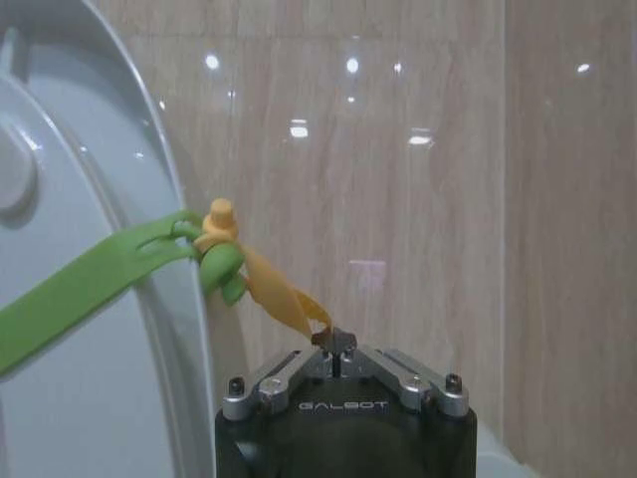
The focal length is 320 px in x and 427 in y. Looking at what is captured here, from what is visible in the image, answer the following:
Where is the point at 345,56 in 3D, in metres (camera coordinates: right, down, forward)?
(0.054, -0.285, 0.655)

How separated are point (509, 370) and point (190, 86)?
30.04 inches

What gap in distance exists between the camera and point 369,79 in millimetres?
648

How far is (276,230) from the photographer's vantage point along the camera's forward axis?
64.4 cm

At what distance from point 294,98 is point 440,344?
1.528 feet

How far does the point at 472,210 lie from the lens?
61.2 cm

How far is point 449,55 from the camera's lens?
2.082 ft

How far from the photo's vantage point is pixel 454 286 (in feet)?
1.99

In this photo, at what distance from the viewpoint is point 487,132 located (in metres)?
0.62

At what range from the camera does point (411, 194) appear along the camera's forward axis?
2.052 ft

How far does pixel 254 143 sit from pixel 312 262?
216 mm

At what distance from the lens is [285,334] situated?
1.933 feet

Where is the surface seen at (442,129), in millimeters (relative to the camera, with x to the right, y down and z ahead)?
(241, -165, 626)

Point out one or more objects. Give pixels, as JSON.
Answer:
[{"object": "thin yellow strip", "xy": [284, 289]}, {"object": "bendy green band", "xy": [90, 294]}]

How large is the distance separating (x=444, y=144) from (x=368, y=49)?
8.33 inches
